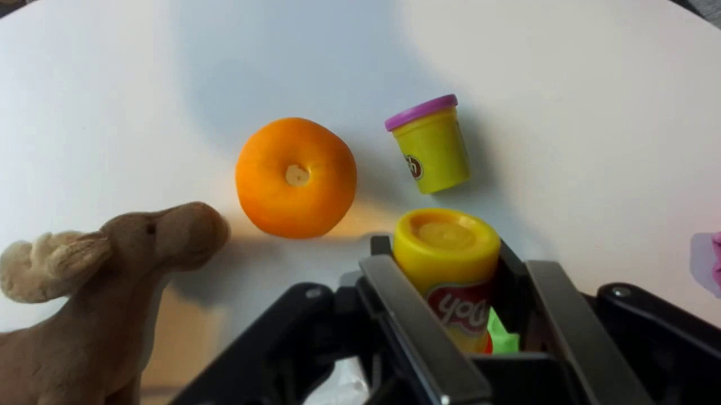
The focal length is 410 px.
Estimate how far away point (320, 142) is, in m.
0.26
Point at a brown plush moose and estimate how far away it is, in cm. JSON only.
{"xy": [71, 364], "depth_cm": 22.7}
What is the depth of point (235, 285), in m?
0.29
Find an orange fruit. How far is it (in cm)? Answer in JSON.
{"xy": [296, 176], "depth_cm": 25.6}
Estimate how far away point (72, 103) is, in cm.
29.4
